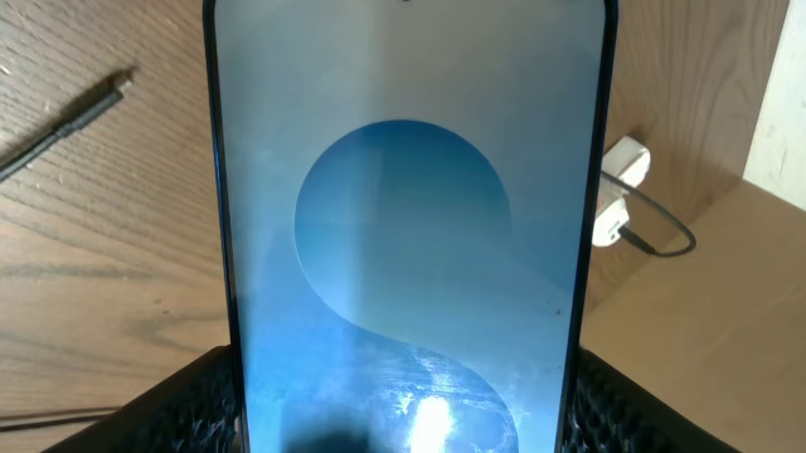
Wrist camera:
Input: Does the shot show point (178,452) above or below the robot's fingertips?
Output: Below
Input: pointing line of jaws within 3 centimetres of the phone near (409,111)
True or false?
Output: False
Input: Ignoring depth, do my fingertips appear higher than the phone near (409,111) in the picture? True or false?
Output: False
